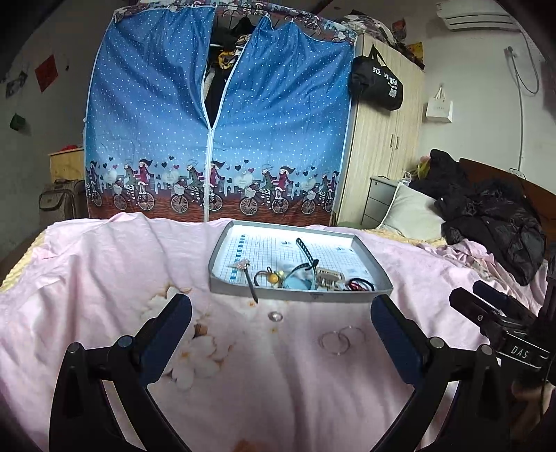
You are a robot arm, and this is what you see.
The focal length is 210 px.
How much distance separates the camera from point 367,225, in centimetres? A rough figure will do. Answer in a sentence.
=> The camera sees point 367,225 at a depth of 139 centimetres.
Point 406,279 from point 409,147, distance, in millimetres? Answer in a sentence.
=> The real-world distance between point 406,279 and point 409,147 is approximately 1376 millimetres.
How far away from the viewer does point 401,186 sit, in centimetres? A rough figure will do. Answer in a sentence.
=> The distance from the camera to point 401,186 is 100 centimetres.
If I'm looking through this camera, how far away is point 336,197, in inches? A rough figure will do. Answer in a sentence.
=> Seen from the camera, point 336,197 lies at a depth of 52 inches.
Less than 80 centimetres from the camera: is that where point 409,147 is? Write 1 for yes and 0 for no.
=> 0
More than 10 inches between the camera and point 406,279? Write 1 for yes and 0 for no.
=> 1
